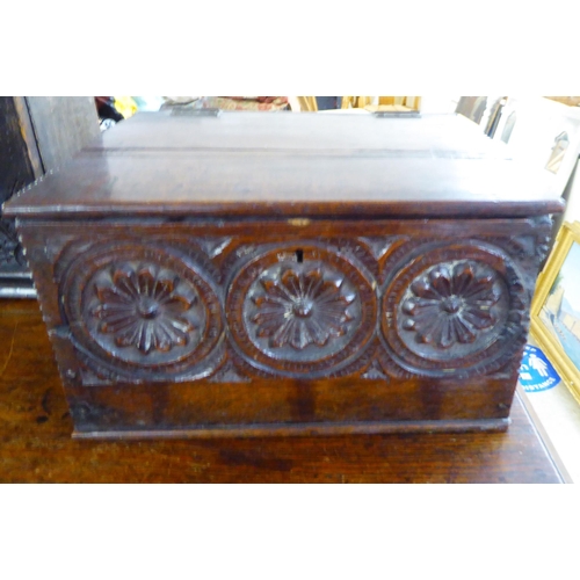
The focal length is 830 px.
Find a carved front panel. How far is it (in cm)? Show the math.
Pixel: (297, 304)
Edges: (64, 307), (530, 297)
Size in pixels = √((530 - 64)² + (307 - 297)²) = 466 px
Actual size ≈ 50.5 cm
Depth = focal length · actual size / size in pixels = 830 · 50.5 / 466 = 89.9 cm
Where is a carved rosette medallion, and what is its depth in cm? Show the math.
Pixel: (142, 310)
Edges: (64, 283), (219, 336)
Size in pixels = √((219 - 64)² + (336 - 283)²) = 164 px
Actual size ≈ 17.7 cm
Depth = focal length · actual size / size in pixels = 830 · 17.7 / 164 = 89.6 cm
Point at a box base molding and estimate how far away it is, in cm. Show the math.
Pixel: (302, 428)
Edges: (72, 435), (507, 425)
Size in pixels = √((507 - 72)² + (435 - 425)²) = 435 px
Actual size ≈ 51.2 cm
Depth = focal length · actual size / size in pixels = 830 · 51.2 / 435 = 97.7 cm
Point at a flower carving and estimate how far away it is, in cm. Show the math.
Pixel: (144, 309)
Edges: (95, 290), (193, 327)
Size in pixels = √((193 - 95)² + (327 - 290)²) = 105 px
Actual size ≈ 11.2 cm
Depth = focal length · actual size / size in pixels = 830 · 11.2 / 105 = 88.5 cm
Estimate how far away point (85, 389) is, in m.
0.944
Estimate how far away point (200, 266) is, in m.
0.877
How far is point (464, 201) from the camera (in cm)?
85.5
